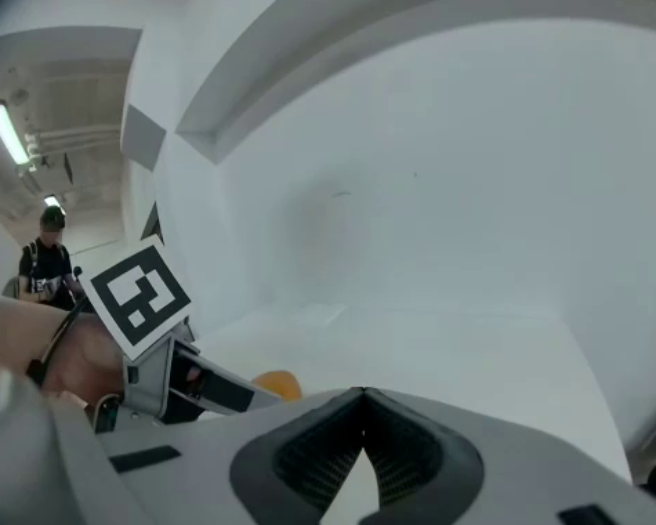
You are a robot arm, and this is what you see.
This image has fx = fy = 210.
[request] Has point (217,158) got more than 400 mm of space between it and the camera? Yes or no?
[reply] Yes.
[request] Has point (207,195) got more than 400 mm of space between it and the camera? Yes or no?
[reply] Yes.
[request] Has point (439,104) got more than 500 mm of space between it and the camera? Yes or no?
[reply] No.
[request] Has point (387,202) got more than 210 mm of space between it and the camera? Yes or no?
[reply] Yes.
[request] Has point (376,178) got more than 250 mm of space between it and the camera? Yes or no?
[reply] Yes.
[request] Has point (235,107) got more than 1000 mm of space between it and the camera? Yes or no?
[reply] No.
